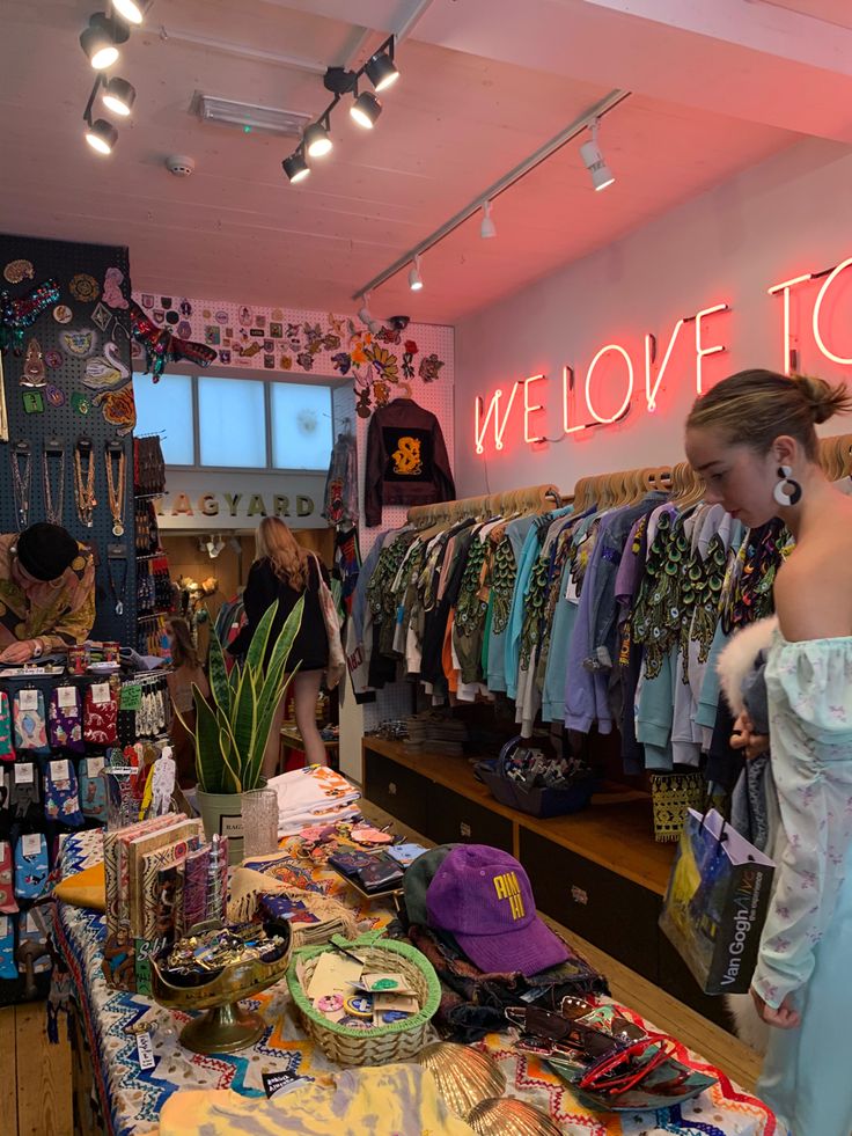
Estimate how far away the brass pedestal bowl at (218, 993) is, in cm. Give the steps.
Edge pixels: (151, 964), (289, 964)
Actual span ≈ 20.4 cm
Span in pixels = 289 − 151 = 138 px
Focal length ≈ 870 px
Distance from the camera = focal length × actual span / span in pixels = 870 × 20.4 / 138 = 128.6 cm
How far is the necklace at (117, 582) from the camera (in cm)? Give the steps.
Edge pixels: (117, 557), (117, 614)
Actual span ≈ 30.4 cm
Span in pixels = 614 − 557 = 57 px
Distance from the camera = focal length × actual span / span in pixels = 870 × 30.4 / 57 = 464.0 cm
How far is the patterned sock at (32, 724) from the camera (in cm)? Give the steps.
Edge pixels: (28, 688), (33, 752)
Actual span ≈ 21.4 cm
Span in pixels = √((33 − 28)² + (752 − 688)²) = 64 px
Distance from the camera = focal length × actual span / span in pixels = 870 × 21.4 / 64 = 290.9 cm
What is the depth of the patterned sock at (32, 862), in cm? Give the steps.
Edge pixels: (31, 832), (33, 900)
Actual span ≈ 23.0 cm
Span in pixels = √((33 − 31)² + (900 − 832)²) = 68 px
Distance from the camera = focal length × actual span / span in pixels = 870 × 23.0 / 68 = 294.3 cm
